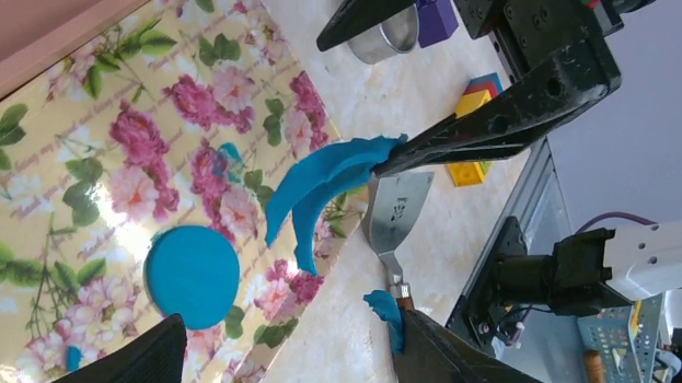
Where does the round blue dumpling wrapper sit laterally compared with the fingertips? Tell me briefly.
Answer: For the round blue dumpling wrapper: 0.064m to the left.
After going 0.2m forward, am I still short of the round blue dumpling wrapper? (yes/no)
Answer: No.
